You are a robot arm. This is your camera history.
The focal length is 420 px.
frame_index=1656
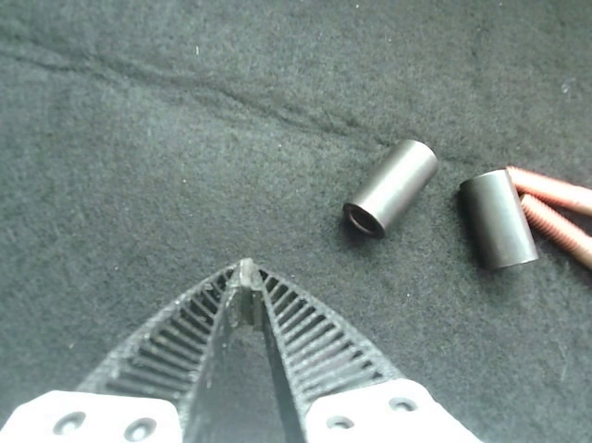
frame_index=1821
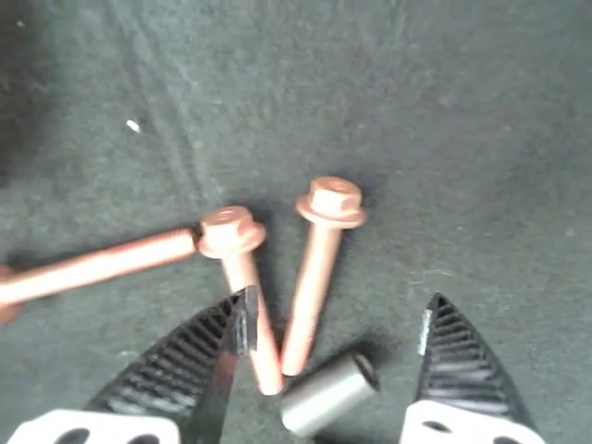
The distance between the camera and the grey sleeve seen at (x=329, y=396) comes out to 15.4 cm.
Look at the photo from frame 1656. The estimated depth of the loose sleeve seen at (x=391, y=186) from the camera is 13.3 cm.
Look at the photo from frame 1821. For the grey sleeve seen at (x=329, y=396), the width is 1.8 cm.
